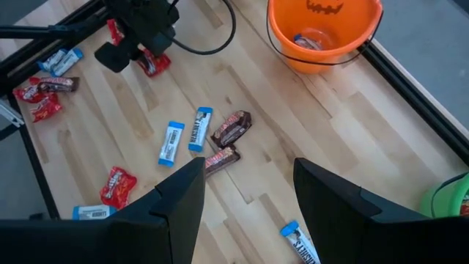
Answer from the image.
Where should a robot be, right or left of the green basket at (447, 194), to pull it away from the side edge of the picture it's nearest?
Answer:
left
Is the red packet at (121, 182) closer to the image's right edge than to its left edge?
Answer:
no
